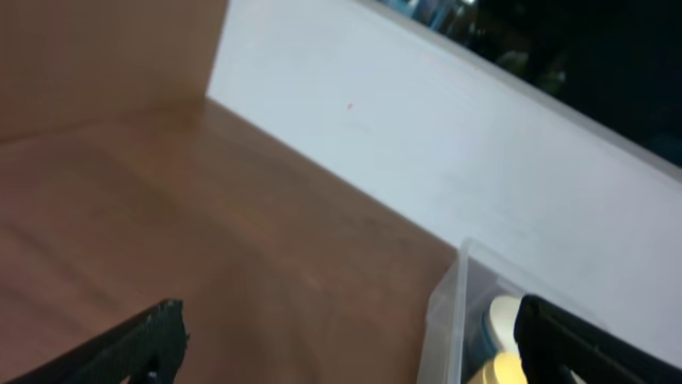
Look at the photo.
Q: What's farther from the viewpoint: the point at column 243, row 312 or the point at column 94, row 355?
A: The point at column 243, row 312.
Q: Please compute the straight-line distance between the point at column 383, row 91 and the point at column 243, row 312. Answer in inches.
A: 20.7 inches.
Q: quick check: the point at column 52, row 264 or the point at column 483, row 345 closer to cam?
A: The point at column 52, row 264.
Q: What's the length of the vector from the point at column 52, row 264 to the point at column 94, row 355 in inches?
A: 17.7 inches.
Q: What's the camera depth reading for the point at column 383, row 91 in inches?
A: 29.6 inches.
Q: The point at column 578, row 269: less than 60 inches from camera? Answer yes or no.
A: Yes.
Q: Camera-to-point at column 18, row 306 range in inches?
A: 13.9 inches.
